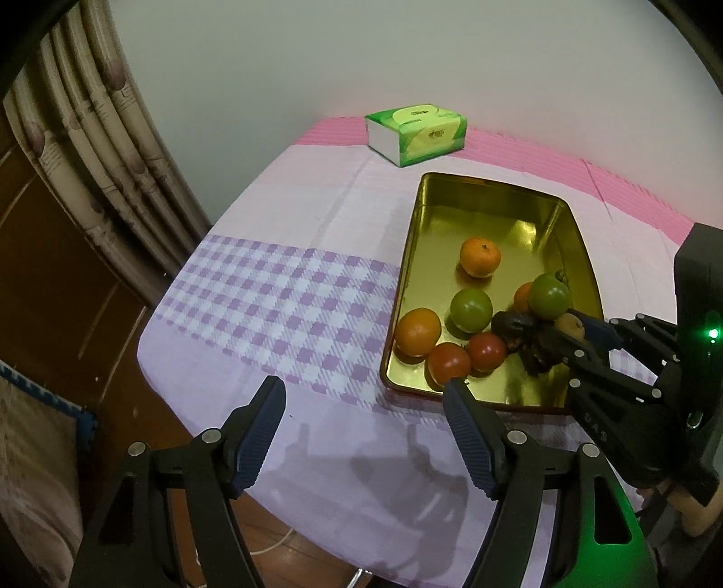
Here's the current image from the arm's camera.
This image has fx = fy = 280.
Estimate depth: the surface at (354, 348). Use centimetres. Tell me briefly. Seen from the camera, the surface at (354, 348) lies at a depth of 22.8 centimetres.
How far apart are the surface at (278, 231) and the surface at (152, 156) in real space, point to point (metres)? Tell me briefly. The 3D distance between the surface at (278, 231) and the surface at (152, 156) comes to 0.829 metres.
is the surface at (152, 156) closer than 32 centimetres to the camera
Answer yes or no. no
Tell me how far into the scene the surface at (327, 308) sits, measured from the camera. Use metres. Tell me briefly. The surface at (327, 308) has a depth from the camera of 0.251 metres.
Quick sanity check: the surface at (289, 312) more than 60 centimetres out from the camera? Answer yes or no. no
